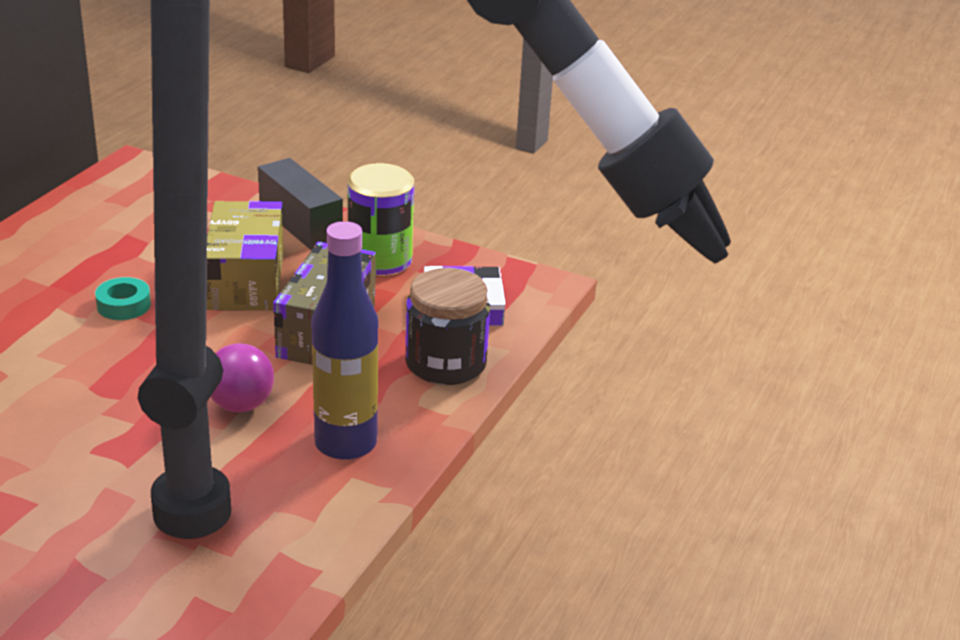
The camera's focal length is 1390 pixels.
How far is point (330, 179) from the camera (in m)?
3.08
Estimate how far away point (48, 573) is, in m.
1.17
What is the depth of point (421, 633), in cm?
196.6
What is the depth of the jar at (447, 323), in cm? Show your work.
True span ~ 11.7 cm
Edge pixels: (446, 384), (448, 268)
Span in pixels = sqrt((448 - 446)**2 + (384 - 268)**2) = 116 px
Distance = focal length * true span / span in pixels = 1390 * 11.7 / 116 = 140.2 cm
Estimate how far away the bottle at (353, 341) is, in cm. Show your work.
True span ~ 5.8 cm
Edge pixels: (312, 341), (377, 341)
Span in pixels = 377 - 312 = 65 px
Distance = focal length * true span / span in pixels = 1390 * 5.8 / 65 = 124.0 cm
